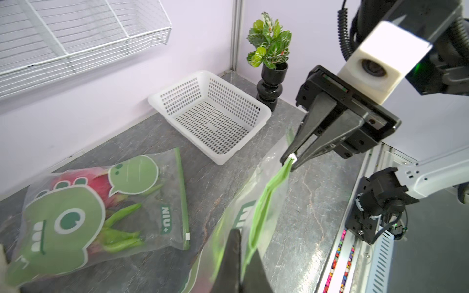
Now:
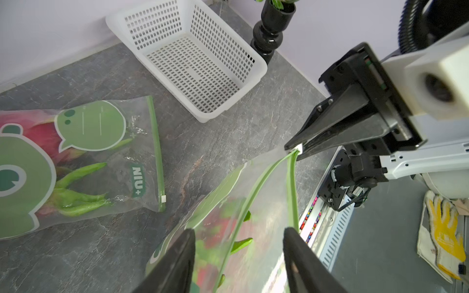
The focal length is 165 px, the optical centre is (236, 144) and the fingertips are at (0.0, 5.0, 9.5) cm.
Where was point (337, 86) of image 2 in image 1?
[309, 101]
